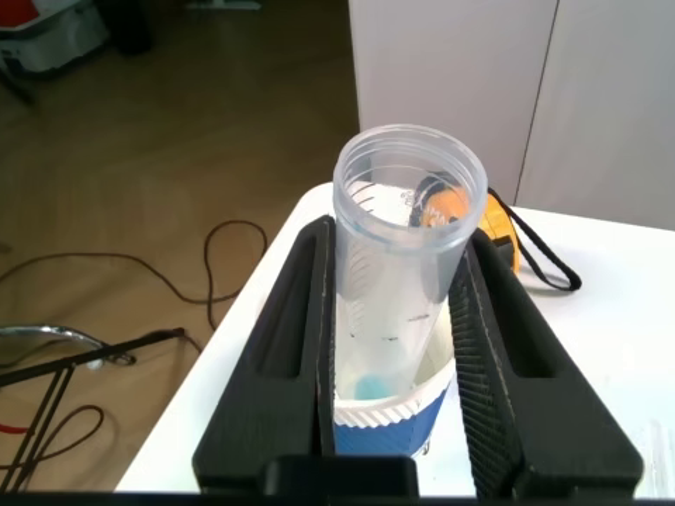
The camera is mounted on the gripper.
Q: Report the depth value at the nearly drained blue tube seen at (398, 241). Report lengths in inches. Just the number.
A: 3.7
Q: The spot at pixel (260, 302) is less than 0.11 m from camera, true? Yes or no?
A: No
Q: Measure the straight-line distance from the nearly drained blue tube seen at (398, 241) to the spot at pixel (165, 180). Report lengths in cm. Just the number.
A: 175.4
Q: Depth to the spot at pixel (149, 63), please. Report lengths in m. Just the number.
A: 2.414
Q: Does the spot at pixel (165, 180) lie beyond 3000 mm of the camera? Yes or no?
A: No
